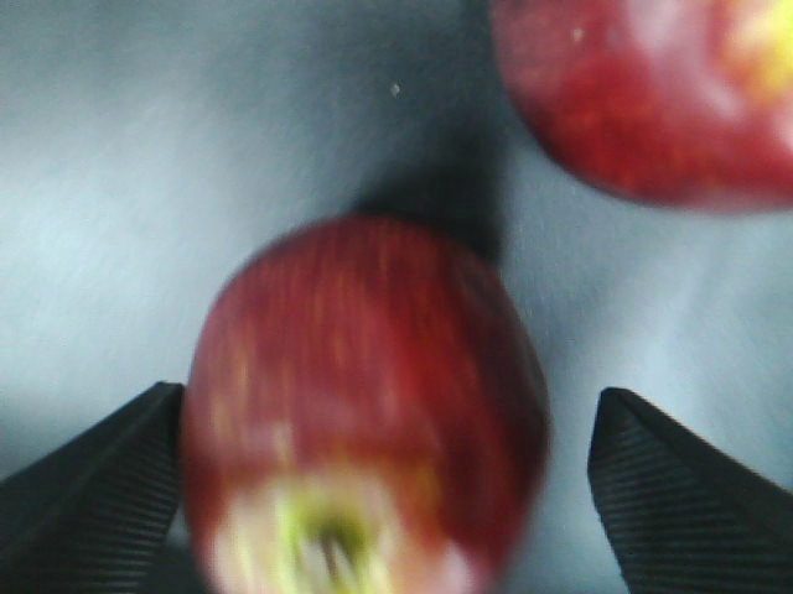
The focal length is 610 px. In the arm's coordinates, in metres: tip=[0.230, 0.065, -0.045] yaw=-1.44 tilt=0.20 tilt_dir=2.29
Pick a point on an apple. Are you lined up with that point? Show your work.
Apple: at (364, 421)
Where the gripper would land: (398, 427)
Gap right in the picture ≈ -0.002 m
Gap up in the picture ≈ 0.021 m
Picture right, in the arm's axes = (cos(yaw), sin(yaw)) = (cos(-1.44), sin(-1.44)) = (0.130, -0.991)
Picture up, in the arm's axes = (-sin(yaw), cos(yaw)) = (0.991, 0.130)
Move = gap right × picture right + gap up × picture up = -0.002 × (0.130, -0.991) + 0.021 × (0.991, 0.130) = (0.021, 0.005) m
Target = tip + move = (0.230, 0.065) + (0.021, 0.005) = (0.251, 0.070) m
Length of the move = √(0.021² + 0.005²) = 0.022 m
Lined up (within 0.02 m)? 0.022 ≥ 0.02, so no
